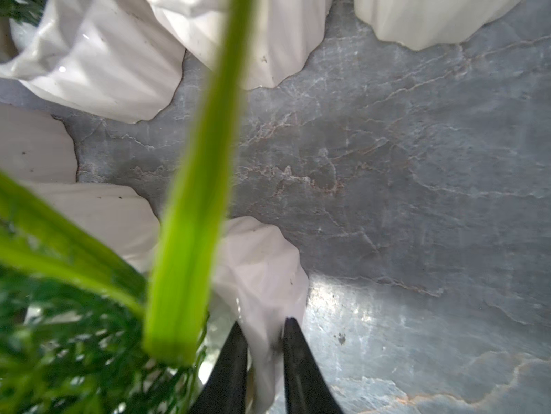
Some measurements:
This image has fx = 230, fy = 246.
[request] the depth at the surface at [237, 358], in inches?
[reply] About 2.9 in from the camera.
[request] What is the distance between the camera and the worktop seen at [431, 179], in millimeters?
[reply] About 136 mm.
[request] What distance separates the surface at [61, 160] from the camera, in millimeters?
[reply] That's 188 mm.
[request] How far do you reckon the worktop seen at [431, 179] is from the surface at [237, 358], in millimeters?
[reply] They're about 132 mm apart.
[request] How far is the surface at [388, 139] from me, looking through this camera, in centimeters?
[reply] 13.9 cm.
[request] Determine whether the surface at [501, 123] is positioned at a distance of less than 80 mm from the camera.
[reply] No
